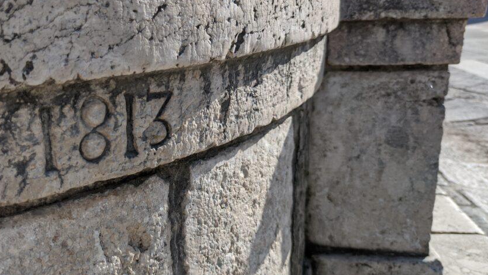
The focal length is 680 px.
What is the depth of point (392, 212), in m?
1.681
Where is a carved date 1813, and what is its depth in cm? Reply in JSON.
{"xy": [104, 126], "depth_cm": 97.0}
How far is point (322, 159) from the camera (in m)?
1.656
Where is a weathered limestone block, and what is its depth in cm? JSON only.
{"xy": [375, 160], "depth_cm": 164.7}
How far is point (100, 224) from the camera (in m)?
1.010
